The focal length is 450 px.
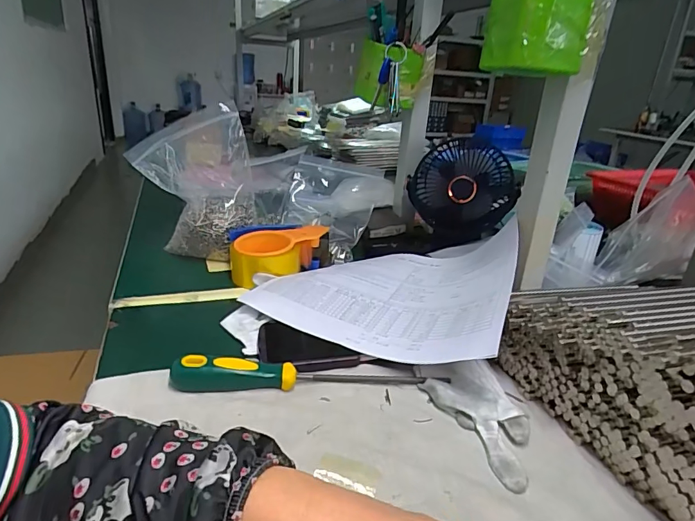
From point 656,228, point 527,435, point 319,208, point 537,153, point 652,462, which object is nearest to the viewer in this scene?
point 652,462

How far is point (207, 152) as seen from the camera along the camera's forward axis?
2.118ft

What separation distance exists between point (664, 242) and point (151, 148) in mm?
722

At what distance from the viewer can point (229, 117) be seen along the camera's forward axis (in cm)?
61.8

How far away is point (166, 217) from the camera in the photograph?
68.1 cm

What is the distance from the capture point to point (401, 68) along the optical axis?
2.019ft

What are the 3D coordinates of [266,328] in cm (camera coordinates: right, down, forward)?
(-8.6, 7.3, 47.7)

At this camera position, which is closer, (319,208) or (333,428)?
(333,428)

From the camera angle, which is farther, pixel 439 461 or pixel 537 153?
pixel 537 153

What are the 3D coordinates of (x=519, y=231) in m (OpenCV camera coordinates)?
(0.184, -0.031, 0.478)

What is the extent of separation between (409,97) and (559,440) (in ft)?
1.596

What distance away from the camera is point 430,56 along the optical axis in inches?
25.59

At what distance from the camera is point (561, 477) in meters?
0.335

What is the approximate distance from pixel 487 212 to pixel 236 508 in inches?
23.06

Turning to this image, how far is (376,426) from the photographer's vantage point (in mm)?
370

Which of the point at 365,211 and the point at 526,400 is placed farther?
the point at 365,211

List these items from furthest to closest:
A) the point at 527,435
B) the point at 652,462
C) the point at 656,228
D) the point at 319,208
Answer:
the point at 319,208
the point at 656,228
the point at 527,435
the point at 652,462

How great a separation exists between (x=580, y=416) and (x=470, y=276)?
182 mm

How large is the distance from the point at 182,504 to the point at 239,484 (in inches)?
1.15

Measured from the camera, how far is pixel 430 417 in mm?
386

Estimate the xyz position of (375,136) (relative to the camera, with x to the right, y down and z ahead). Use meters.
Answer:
(0.092, -0.407, 1.464)

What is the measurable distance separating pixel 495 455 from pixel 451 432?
41 millimetres

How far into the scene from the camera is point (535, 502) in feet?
1.033
